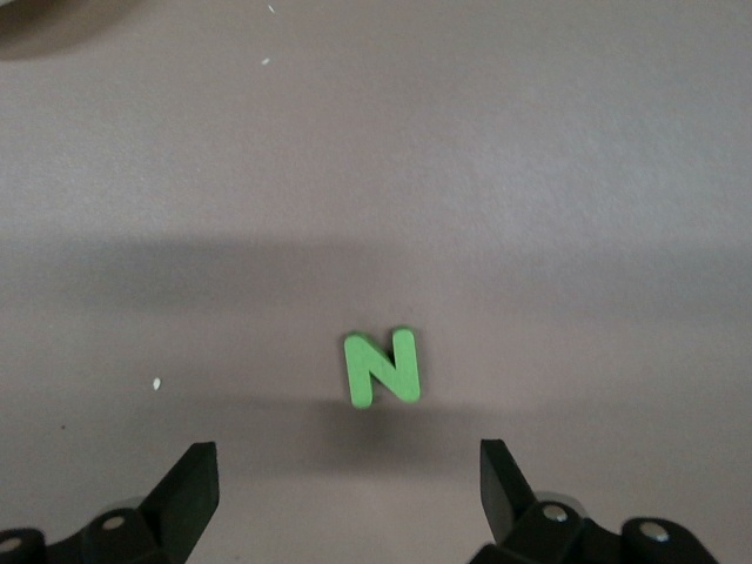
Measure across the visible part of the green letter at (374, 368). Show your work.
Actual size ≈ 2.9 cm
Edges: (348, 372), (416, 364)
Size in pixels = sqrt((416 - 348)^2 + (372 - 364)^2) = 68 px
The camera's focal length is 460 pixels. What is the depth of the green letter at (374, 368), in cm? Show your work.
Distance from the camera = focal length * actual size / size in pixels = 460 * 2.9 / 68 = 19.6 cm
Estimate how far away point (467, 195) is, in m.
0.191
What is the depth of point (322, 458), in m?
0.205
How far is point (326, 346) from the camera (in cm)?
19.9
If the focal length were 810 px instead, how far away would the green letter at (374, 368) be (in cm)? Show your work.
Distance from the camera = focal length * actual size / size in pixels = 810 * 2.9 / 68 = 34.5 cm
